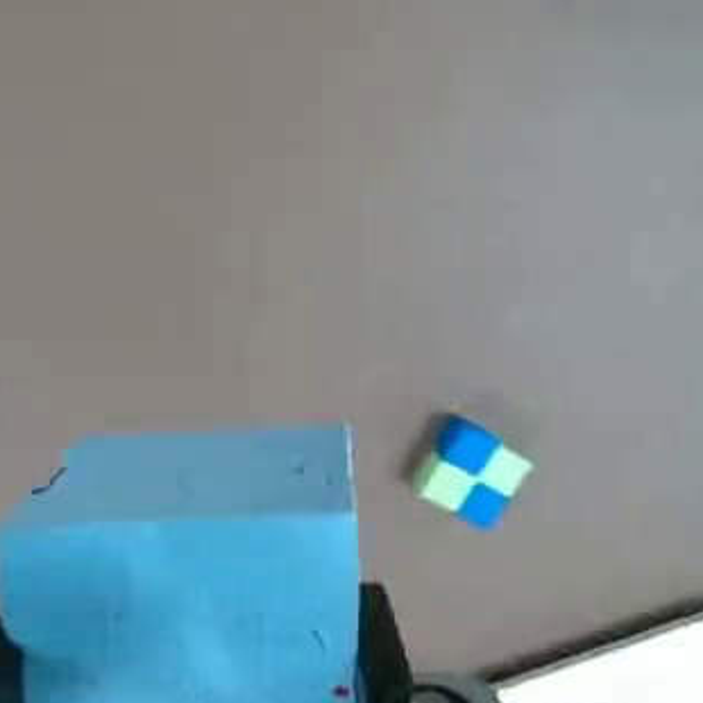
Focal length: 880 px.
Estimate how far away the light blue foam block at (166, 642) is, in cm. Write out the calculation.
Actual size ≈ 5.0 cm
Endpoints: (27, 650), (357, 632)
Size in pixels = √((357 - 27)² + (650 - 632)²) = 330 px
Depth = focal length · actual size / size in pixels = 880 · 5.0 / 330 = 13.3 cm
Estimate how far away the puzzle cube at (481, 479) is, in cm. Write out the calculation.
Actual size ≈ 4.5 cm
Endpoints: (432, 450), (510, 497)
Size in pixels = √((510 - 432)² + (497 - 450)²) = 91 px
Depth = focal length · actual size / size in pixels = 880 · 4.5 / 91 = 43.5 cm
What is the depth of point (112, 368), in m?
0.42
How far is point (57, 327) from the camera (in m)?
0.41
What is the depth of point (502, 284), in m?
0.42
